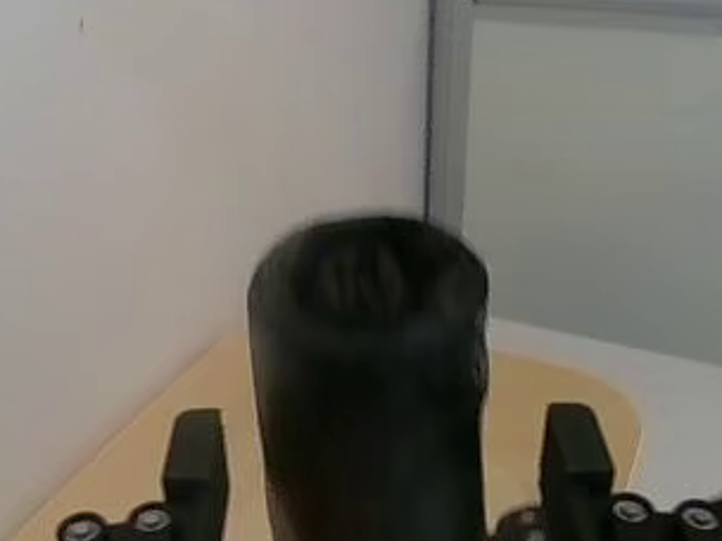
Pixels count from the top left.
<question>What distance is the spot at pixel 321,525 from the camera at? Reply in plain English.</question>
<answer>The estimated depth of the spot at pixel 321,525 from the camera is 0.15 metres.</answer>
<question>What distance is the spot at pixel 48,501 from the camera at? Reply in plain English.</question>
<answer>The estimated depth of the spot at pixel 48,501 from the camera is 0.44 metres.</answer>
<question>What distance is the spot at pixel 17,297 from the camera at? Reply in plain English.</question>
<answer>The estimated depth of the spot at pixel 17,297 from the camera is 0.41 metres.</answer>
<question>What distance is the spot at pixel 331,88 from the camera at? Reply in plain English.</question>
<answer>The estimated depth of the spot at pixel 331,88 from the camera is 0.66 metres.</answer>
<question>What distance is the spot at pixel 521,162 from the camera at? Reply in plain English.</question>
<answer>The estimated depth of the spot at pixel 521,162 from the camera is 0.84 metres.</answer>
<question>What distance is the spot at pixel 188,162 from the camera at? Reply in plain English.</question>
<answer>The estimated depth of the spot at pixel 188,162 from the camera is 0.52 metres.</answer>
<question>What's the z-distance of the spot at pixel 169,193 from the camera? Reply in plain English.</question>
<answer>The distance from the camera to the spot at pixel 169,193 is 0.50 metres.</answer>
